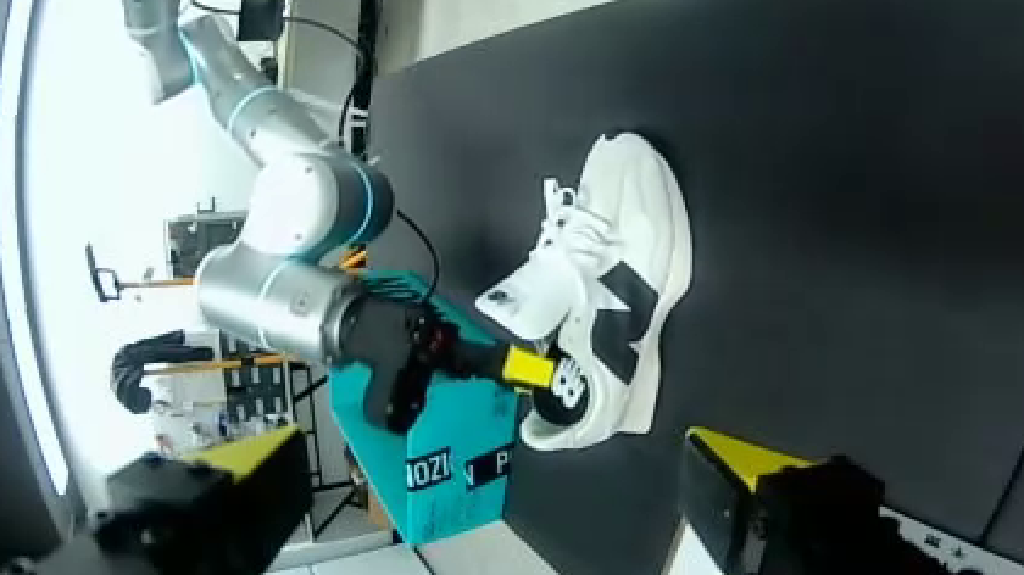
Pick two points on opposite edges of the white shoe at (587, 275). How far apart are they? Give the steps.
True span ~ 28.5 cm
Opposite edges: (541, 450), (626, 134)
Span in pixels = sqrt((626 - 541)**2 + (450 - 134)**2) = 327 px
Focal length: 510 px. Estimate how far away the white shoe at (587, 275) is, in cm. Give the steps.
Depth = focal length * true span / span in pixels = 510 * 28.5 / 327 = 44.4 cm
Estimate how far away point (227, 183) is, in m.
2.95
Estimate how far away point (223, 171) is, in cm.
292.0
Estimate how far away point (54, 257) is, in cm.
244.8
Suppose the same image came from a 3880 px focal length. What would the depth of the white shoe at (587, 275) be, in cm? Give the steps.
Depth = focal length * true span / span in pixels = 3880 * 28.5 / 327 = 338.2 cm
